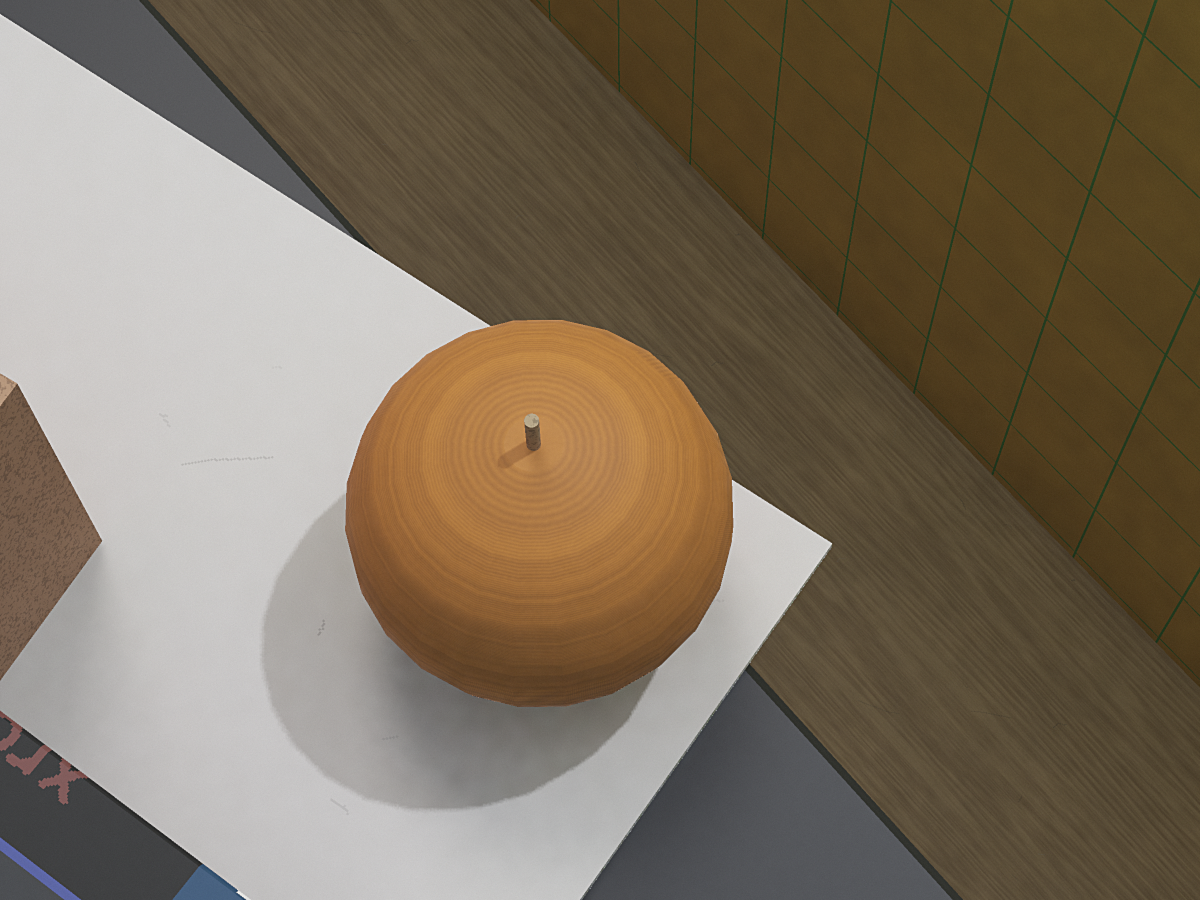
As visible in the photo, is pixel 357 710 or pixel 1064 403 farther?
pixel 1064 403

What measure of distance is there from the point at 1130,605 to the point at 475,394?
812 millimetres

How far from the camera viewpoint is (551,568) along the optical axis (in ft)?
1.42

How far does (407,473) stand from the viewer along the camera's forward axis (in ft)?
1.45

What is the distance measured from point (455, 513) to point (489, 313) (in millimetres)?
846

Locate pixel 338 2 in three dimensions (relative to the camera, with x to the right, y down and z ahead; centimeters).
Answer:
(-13.7, -23.4, 134.8)

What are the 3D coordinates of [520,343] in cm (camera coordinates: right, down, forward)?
(-1.4, -1.9, 45.0)

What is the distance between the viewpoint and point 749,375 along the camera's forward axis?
49.72 inches

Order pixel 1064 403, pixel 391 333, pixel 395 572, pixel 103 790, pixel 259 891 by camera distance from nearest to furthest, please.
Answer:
pixel 103 790
pixel 395 572
pixel 259 891
pixel 391 333
pixel 1064 403

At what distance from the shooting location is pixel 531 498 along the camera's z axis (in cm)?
43.4

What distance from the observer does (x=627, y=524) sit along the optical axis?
436mm

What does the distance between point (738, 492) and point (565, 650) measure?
0.245 ft

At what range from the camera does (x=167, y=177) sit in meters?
0.53

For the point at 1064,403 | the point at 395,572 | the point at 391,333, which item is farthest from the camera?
the point at 1064,403

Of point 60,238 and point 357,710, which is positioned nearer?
point 357,710

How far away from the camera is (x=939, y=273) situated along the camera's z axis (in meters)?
1.14

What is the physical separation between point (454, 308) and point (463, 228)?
783mm

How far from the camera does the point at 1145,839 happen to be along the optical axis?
3.845 feet

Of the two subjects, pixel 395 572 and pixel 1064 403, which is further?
pixel 1064 403

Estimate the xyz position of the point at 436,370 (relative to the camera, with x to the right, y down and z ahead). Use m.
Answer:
(-0.029, -0.014, 0.452)

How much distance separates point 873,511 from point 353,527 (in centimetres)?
80.0

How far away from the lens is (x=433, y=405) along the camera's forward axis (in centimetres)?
44.5

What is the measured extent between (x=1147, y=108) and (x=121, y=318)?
0.49 metres
